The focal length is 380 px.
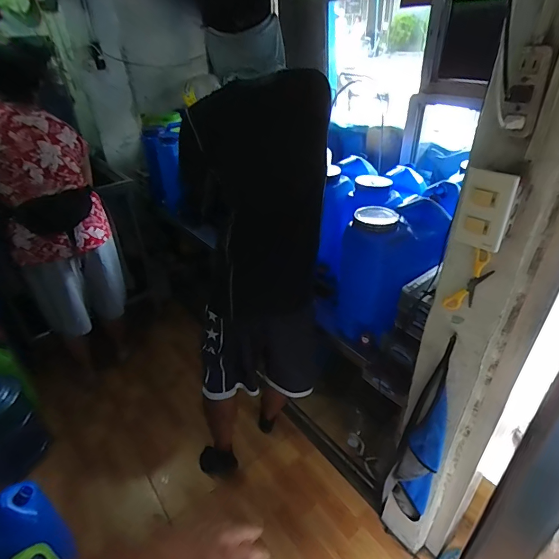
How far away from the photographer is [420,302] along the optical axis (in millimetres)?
908

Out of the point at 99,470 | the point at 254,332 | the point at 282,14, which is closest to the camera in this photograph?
the point at 254,332

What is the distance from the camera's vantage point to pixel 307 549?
123.5 centimetres

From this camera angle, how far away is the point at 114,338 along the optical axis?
1.863m

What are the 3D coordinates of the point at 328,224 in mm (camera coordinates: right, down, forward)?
(166, -187, 1293)

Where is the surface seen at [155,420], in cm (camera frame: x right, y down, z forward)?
(-55.7, 63.3, 169.3)

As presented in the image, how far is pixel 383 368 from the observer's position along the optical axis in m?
1.014

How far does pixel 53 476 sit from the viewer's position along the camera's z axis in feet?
4.859

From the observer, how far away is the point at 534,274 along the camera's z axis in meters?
0.650

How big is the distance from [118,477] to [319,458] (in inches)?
32.34

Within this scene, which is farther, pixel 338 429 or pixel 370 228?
pixel 338 429

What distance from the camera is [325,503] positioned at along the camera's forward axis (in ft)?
4.389

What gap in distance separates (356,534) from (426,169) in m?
1.334

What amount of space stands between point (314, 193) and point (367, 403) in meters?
0.962

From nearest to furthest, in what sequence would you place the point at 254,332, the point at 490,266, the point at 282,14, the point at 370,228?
the point at 490,266 < the point at 370,228 < the point at 254,332 < the point at 282,14

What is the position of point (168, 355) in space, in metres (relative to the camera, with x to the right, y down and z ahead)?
(-0.550, 0.378, 1.879)

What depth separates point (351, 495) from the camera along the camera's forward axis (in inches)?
52.98

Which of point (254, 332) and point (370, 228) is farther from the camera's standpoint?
point (254, 332)

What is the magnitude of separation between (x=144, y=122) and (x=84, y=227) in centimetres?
93.4

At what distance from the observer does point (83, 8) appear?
1.670 m

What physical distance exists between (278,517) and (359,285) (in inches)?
34.57

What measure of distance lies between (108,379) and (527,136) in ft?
6.124

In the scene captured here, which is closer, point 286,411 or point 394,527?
point 394,527
